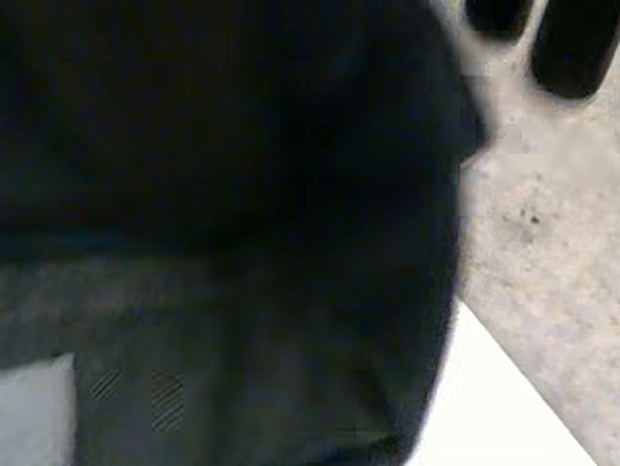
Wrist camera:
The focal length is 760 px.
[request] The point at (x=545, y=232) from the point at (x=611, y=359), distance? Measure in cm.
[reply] That's roughly 9.4 cm.
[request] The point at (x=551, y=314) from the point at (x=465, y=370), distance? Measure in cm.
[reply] That's roughly 9.2 cm.
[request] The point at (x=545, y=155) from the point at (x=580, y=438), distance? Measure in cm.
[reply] That's roughly 19.2 cm.
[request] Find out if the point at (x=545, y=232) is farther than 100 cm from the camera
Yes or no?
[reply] No
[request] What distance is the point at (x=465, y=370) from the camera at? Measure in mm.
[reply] I'd say 457 mm.
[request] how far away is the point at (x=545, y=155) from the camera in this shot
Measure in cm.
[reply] Its depth is about 50.3 cm.
